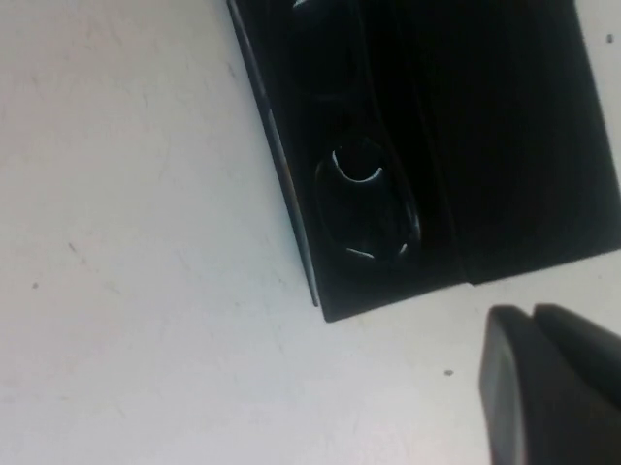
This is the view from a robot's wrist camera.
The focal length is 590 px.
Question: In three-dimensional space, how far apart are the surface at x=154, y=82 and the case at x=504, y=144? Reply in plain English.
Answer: Around 154 mm.

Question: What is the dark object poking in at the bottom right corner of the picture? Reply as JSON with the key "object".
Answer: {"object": "part of your gripper"}

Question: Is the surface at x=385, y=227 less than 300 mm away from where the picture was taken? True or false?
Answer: True

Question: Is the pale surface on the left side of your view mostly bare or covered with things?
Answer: It is mostly bare, with just a few small dark specks or marks.

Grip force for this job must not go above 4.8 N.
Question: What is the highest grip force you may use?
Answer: The highest grip force you may use is 4.8 N.

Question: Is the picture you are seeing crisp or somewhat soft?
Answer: The picture is somewhat soft, with little fine detail.

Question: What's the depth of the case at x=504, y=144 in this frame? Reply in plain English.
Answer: The case at x=504, y=144 sits about 233 mm away.

